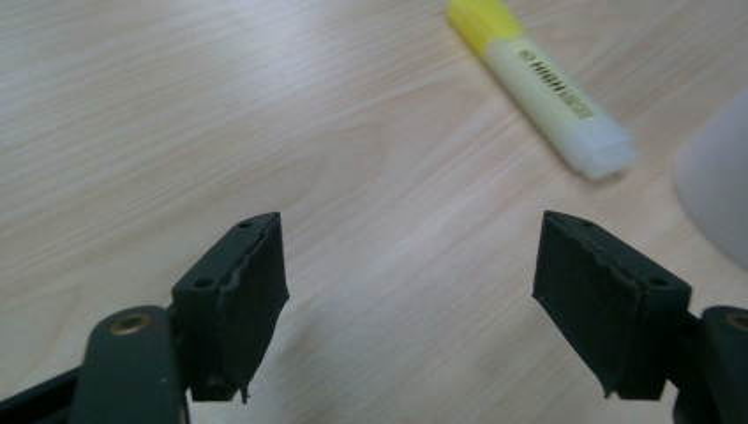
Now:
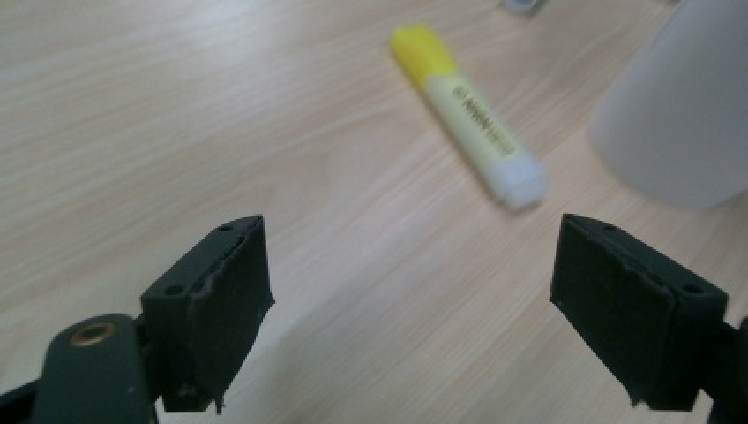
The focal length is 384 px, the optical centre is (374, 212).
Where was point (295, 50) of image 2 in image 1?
[347, 22]
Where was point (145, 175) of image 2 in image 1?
[197, 146]
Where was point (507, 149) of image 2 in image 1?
[585, 111]
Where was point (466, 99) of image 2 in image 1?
[534, 63]
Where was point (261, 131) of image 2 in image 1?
[313, 102]
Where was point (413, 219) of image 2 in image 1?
[477, 191]
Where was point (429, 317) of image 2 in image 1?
[498, 296]
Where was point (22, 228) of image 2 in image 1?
[82, 196]
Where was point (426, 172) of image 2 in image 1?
[490, 141]
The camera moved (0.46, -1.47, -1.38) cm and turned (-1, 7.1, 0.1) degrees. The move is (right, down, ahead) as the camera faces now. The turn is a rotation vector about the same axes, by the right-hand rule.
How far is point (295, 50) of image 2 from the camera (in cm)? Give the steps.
Same point in image 1: (347, 22)
Lens distortion: small
With the camera's turn undone = (347, 22) rotated by (1, -7.1, -0.1) degrees = (298, 10)
Parallax in y = 10 - 50 = -40 px
Pixels from centre = 10 - 212 = -202 px
Depth = (focal length * move down - pixels from centre * move ahead) / parallax = (384 * (-1.47) - (-202) * (-1.38)) / (-40) = (-564.48 - 278.76) / (-40) = -843.24 / (-40) = 21.1 cm
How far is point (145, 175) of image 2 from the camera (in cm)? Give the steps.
Same point in image 1: (197, 146)
Lens distortion: small
With the camera's turn undone = (197, 146) rotated by (1, -7.1, -0.1) degrees = (135, 135)
Parallax in y = 135 - 175 = -40 px
Pixels from centre = 135 - 212 = -77 px
Depth = (focal length * move down - pixels from centre * move ahead) / parallax = (384 * (-1.47) - (-77) * (-1.38)) / (-40) = (-564.48 - 106.26) / (-40) = -670.74 / (-40) = 16.8 cm
